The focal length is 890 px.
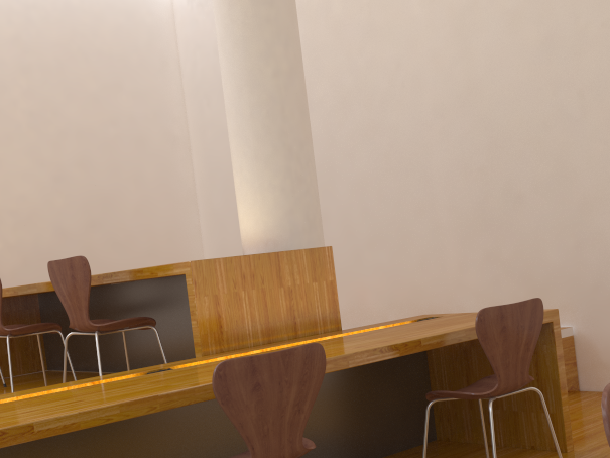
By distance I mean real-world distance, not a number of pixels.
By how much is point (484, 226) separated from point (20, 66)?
3.84 metres

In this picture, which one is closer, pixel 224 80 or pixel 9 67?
pixel 224 80

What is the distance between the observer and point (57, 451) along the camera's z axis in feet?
9.93

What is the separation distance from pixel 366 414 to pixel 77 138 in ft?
13.9

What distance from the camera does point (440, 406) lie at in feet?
13.8

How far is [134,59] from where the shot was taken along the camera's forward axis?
7.71 metres

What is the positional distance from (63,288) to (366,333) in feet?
4.42

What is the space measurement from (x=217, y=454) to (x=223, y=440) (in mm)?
60

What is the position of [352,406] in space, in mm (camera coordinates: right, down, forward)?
(210, 784, 3921)

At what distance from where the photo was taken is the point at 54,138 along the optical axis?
282 inches

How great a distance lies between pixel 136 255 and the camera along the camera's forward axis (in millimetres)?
7510

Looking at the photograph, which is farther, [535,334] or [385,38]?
[385,38]

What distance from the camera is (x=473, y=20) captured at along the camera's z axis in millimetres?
5556

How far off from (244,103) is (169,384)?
213 centimetres

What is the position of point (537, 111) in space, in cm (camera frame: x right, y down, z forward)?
(135, -68, 524)

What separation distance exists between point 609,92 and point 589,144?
0.30 m

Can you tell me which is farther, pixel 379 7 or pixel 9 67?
pixel 9 67

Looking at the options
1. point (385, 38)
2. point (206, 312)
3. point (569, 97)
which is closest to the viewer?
point (206, 312)

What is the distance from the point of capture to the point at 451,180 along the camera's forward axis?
5.76 meters

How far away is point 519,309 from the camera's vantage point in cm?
316

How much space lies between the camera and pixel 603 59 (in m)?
4.91

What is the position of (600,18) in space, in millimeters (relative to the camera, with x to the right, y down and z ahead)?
(1590, -1127, 4913)

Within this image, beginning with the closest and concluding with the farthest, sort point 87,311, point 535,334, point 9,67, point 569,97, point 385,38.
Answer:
point 535,334, point 87,311, point 569,97, point 385,38, point 9,67
